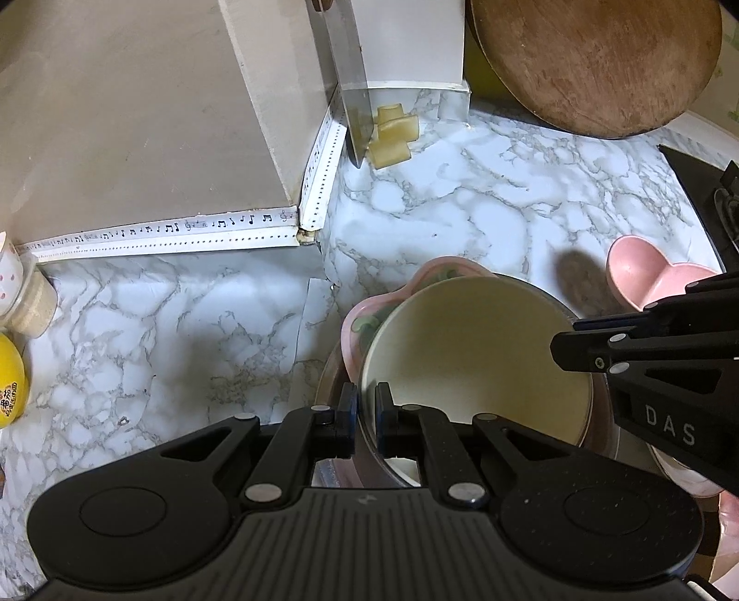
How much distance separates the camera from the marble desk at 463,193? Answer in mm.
333 millimeters
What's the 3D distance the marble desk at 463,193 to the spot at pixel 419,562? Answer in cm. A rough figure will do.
34 centimeters
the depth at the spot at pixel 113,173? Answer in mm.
205 millimeters
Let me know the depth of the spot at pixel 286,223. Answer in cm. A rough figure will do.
25 centimeters
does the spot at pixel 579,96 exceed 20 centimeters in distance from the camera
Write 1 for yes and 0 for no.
1
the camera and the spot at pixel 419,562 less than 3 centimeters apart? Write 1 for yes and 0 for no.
0
